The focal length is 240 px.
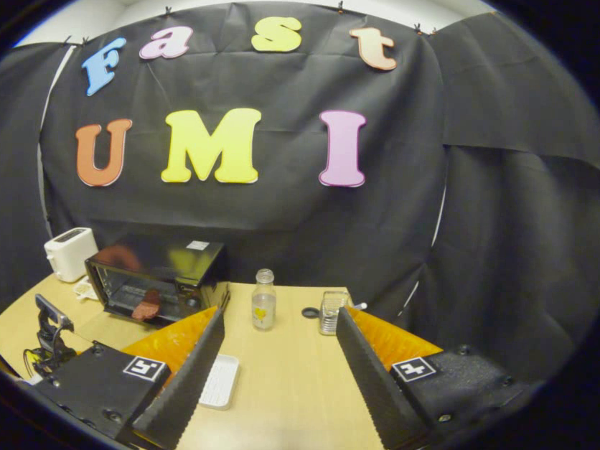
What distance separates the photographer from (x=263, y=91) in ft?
2.090

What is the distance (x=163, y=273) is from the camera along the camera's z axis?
39.4 centimetres

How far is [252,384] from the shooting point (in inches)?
13.00

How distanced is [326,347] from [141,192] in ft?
2.633

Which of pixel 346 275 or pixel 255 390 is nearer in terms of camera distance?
pixel 255 390

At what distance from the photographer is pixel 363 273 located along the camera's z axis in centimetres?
82.5

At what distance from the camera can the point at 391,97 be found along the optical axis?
0.652m

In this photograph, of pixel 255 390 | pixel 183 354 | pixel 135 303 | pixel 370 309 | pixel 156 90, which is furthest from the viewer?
pixel 370 309

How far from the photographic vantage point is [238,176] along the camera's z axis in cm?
71.7

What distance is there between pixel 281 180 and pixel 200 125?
355mm

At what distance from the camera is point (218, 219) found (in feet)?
2.436

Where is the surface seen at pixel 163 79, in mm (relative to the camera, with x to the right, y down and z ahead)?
(-482, -618, 569)

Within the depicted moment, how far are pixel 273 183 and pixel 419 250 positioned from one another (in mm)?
619

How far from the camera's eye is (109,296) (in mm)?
419

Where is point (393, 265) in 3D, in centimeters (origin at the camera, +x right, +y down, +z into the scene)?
(36.3, 17.4, 82.4)

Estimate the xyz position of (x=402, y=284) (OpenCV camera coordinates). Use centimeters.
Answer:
(42.4, 27.4, 85.1)

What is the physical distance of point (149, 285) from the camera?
532mm

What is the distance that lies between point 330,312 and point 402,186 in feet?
1.758

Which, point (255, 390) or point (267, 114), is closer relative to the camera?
point (255, 390)

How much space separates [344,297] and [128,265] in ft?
1.721

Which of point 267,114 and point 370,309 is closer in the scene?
point 267,114

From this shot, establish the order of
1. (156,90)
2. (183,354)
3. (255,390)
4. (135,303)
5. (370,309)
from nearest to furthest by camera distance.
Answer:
1. (183,354)
2. (255,390)
3. (135,303)
4. (156,90)
5. (370,309)

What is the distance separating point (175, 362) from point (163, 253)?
19.00 inches
